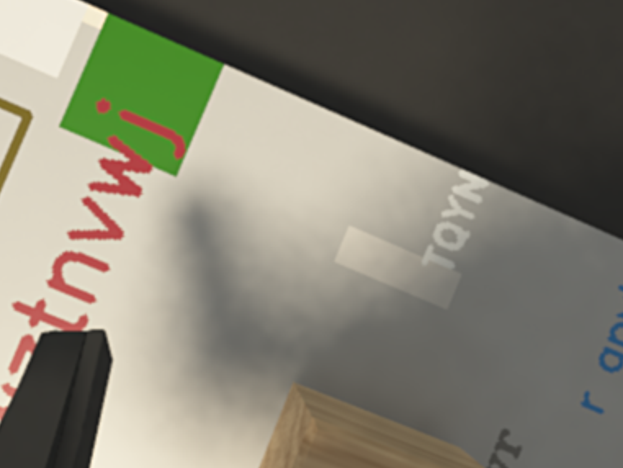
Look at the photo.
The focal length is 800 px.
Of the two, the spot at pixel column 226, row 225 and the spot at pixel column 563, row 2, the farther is the spot at pixel column 563, row 2.
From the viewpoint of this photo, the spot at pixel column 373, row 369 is 15 cm away.
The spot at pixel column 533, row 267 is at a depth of 16 cm.
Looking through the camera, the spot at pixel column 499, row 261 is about 15 cm away.
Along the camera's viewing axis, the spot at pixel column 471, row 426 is 15 cm out.
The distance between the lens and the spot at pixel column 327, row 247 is 15 cm.
